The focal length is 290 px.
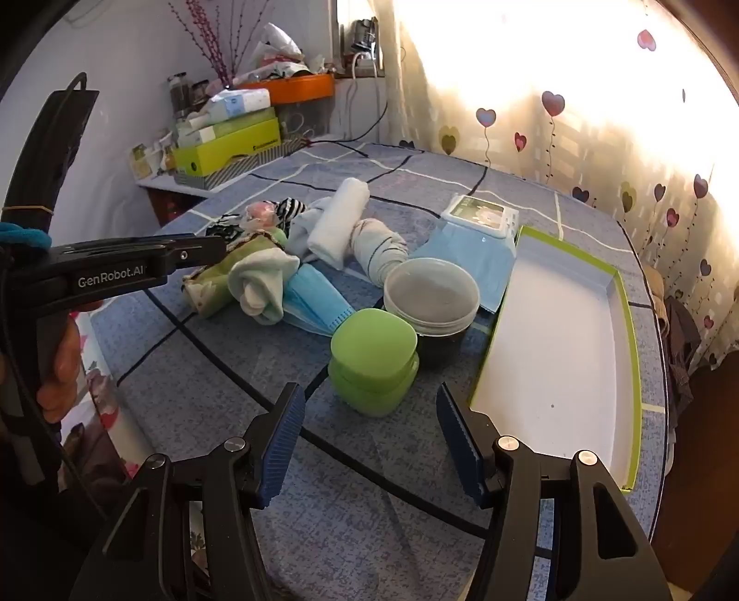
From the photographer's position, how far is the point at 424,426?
18.6cm

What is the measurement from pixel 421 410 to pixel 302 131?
84.4 cm

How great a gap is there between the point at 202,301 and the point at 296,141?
24.01 inches

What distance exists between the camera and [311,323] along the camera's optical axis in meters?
0.23

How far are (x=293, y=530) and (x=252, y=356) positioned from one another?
144mm

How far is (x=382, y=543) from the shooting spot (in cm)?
13.2

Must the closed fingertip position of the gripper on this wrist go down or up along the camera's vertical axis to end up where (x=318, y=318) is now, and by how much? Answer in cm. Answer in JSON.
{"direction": "up", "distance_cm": 3.3}

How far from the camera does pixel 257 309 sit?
221mm

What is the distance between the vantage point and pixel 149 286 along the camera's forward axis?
101 mm

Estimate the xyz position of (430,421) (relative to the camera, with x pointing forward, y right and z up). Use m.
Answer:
(0.188, 0.044, -0.076)

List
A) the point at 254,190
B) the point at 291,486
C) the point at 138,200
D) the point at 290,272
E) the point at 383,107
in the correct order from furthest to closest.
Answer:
the point at 138,200
the point at 383,107
the point at 254,190
the point at 290,272
the point at 291,486

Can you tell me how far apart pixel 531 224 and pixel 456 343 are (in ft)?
1.01

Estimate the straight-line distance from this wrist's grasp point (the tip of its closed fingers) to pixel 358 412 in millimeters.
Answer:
75

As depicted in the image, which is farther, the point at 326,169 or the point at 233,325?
the point at 326,169

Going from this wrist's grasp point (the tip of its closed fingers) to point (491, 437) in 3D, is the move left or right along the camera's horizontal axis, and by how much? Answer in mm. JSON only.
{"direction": "right", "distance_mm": 37}

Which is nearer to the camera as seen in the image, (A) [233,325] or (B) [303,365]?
(B) [303,365]

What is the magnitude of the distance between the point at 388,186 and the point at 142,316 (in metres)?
0.42

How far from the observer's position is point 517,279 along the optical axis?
0.940ft

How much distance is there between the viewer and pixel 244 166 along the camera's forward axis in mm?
556

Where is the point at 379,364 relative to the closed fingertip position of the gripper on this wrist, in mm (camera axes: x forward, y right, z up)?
(27, 5, 8)

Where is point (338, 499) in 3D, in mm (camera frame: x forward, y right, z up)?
(152, -19, -117)

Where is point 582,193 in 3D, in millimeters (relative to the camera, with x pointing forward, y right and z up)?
(486, 505, 284)

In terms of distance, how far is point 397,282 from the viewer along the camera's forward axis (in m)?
0.20

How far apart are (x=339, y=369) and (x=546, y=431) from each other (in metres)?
0.16

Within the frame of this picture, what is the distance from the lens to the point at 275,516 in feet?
0.46

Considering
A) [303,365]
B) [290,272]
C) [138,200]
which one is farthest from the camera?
[138,200]

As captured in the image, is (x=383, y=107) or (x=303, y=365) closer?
(x=303, y=365)
